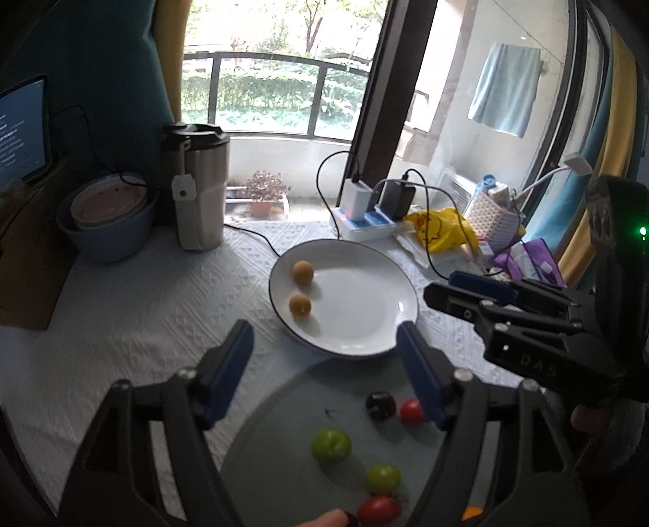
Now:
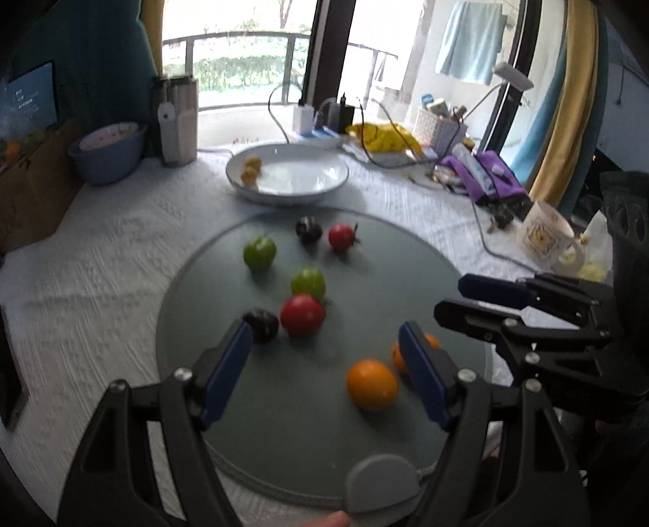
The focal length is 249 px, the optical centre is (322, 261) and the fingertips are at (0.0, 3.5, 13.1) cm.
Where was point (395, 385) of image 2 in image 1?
out of view
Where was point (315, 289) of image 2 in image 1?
[393, 486]
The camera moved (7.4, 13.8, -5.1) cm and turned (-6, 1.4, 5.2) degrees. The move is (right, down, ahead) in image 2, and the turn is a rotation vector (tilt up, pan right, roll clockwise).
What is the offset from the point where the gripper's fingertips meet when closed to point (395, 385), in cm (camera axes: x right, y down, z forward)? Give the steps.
In image 1: out of view, so can't triangulate
Estimated depth ≈ 14.3 cm
Right of the camera ≈ 4.7 cm
Down from the camera ≈ 8.1 cm
Offset = (right, down, depth) - fingertips = (4.7, 8.1, 14.3) - (0.0, 3.5, 13.1) = (4.7, 4.6, 1.2) cm
Between the fingers? no
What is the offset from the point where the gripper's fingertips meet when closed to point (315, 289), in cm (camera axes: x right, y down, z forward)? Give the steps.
In image 1: (393, 486)
Lens distortion: too large to triangulate
Estimated depth ≈ 20.1 cm
Right of the camera = (x - centre x) · depth / focal length = (315 - 322) · 20.1 / 249 = -0.6 cm
Down from the camera = (y - centre y) · depth / focal length = (289 - 261) · 20.1 / 249 = 2.3 cm
Offset = (right, down, depth) - fingertips = (-0.6, 2.3, 20.1) - (0.0, 3.5, 13.1) = (-0.6, -1.2, 7.0) cm
Between the fingers? no
